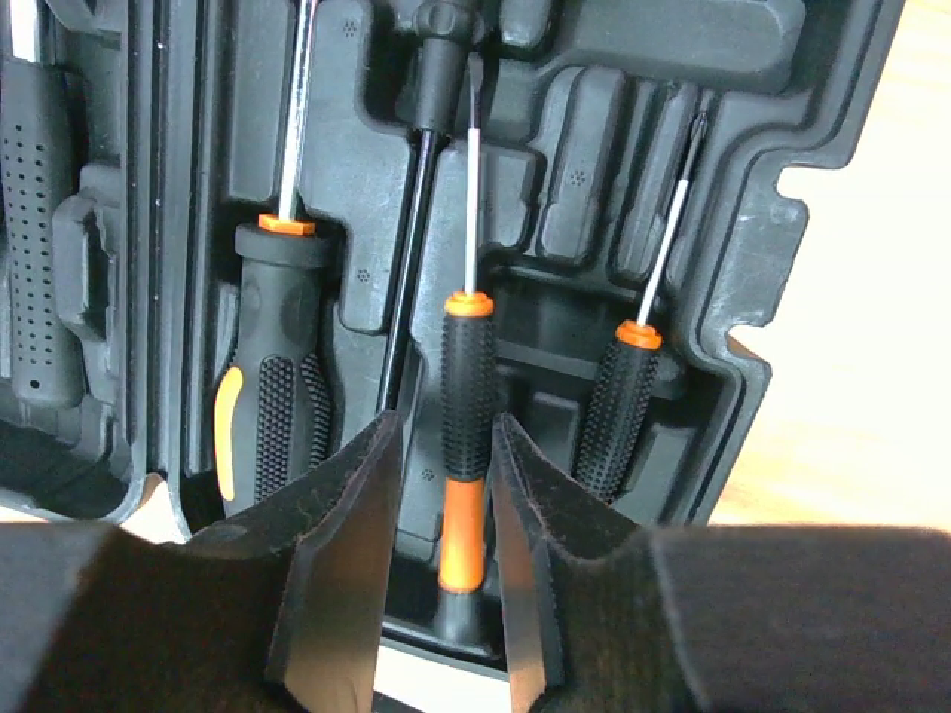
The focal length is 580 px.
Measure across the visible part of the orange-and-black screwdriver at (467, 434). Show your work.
Physical size ≈ 15.2 cm
Edge pixels: (463, 642), (475, 55)
Apparent size = √((475 − 463)² + (642 − 55)²) = 587 px
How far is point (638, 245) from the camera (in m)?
0.13
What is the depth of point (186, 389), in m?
0.16
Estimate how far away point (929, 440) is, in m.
0.15
